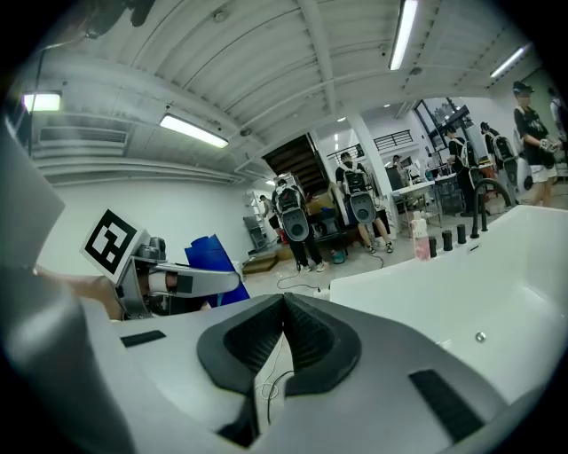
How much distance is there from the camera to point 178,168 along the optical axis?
1982 millimetres

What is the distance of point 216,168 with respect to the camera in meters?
3.02

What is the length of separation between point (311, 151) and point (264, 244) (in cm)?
285.6

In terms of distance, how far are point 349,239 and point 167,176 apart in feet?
12.27

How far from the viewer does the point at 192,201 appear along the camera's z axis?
8.150ft

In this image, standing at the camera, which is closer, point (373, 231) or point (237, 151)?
point (373, 231)

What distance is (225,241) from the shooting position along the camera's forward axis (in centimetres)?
297.6

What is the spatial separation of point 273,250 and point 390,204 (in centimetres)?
260.9

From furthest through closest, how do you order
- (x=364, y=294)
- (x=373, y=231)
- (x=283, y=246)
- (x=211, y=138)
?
1. (x=283, y=246)
2. (x=373, y=231)
3. (x=211, y=138)
4. (x=364, y=294)

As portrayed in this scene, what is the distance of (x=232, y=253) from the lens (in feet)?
9.95

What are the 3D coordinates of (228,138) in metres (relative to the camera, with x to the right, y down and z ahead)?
(-0.969, -1.529, 1.951)

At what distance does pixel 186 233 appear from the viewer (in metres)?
2.23

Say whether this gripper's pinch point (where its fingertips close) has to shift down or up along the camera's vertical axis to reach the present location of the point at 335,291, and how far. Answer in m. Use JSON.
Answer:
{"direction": "down", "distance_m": 0.216}

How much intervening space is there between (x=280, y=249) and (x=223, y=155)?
2526 millimetres

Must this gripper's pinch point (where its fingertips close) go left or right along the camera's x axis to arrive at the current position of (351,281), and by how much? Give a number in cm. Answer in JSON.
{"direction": "right", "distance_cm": 29.6}

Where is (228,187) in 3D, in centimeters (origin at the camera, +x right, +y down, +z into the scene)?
(-159.6, -113.9, 353.2)

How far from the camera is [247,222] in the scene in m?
3.59

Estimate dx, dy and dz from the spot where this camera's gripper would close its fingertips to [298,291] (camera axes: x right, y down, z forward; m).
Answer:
(0.176, 0.743, 1.476)

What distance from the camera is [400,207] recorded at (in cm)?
205.4

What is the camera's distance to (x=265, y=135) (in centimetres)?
252.1

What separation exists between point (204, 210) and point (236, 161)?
1.36 m

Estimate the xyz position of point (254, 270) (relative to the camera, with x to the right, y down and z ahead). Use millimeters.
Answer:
(-665, 930, 2777)

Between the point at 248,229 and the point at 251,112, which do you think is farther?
the point at 248,229

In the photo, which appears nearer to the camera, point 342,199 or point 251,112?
point 251,112

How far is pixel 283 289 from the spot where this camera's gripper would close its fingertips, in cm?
183.3

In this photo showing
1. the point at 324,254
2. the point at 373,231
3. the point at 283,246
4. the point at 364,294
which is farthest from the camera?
the point at 283,246

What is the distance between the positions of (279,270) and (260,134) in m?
2.81
